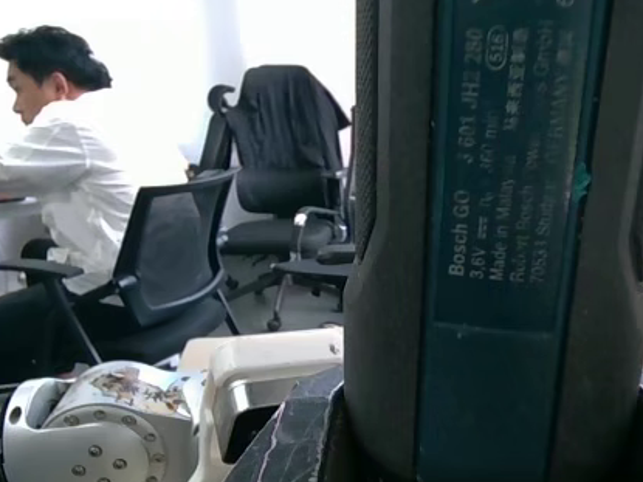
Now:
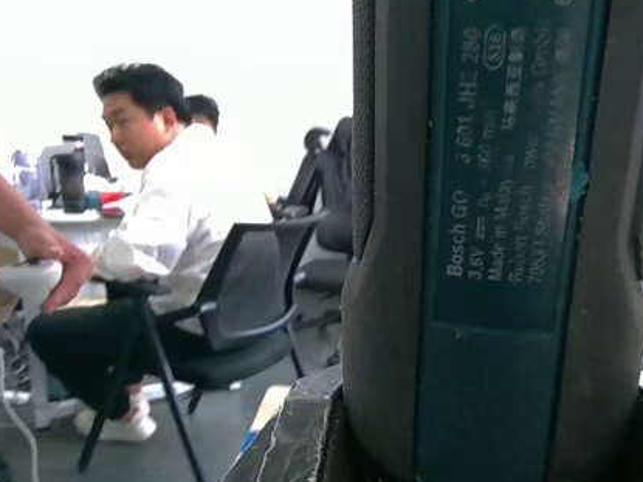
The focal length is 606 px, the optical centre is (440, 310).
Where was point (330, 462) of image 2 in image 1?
on the gripper
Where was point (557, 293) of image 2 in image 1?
on the gripper
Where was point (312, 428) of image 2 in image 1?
on the gripper
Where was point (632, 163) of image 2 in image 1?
on the gripper
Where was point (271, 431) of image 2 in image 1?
on the gripper
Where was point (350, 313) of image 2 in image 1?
on the gripper
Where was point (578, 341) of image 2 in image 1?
on the gripper
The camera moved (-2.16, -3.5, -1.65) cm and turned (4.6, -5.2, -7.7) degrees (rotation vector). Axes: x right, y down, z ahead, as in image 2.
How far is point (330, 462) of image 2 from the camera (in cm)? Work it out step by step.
In image 1: it moves with the camera, so can't triangulate
Depth by eye ≈ 6.6 cm
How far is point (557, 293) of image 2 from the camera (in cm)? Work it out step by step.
In image 1: it moves with the camera, so can't triangulate
Depth by eye ≈ 6.2 cm
